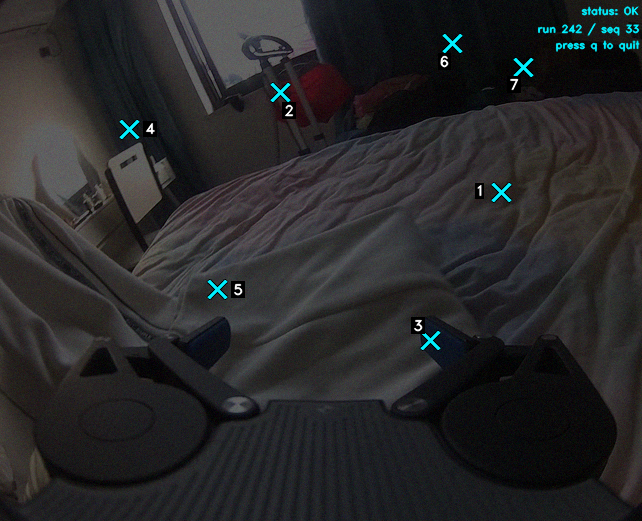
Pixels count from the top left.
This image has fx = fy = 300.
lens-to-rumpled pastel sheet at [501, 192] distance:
1.2 feet.
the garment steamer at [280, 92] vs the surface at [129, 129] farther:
The surface at [129, 129].
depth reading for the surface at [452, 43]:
4.0 feet.
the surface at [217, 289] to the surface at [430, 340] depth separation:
0.7 feet.
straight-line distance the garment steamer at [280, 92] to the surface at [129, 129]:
4.3 feet.
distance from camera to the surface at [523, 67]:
4.0 feet.
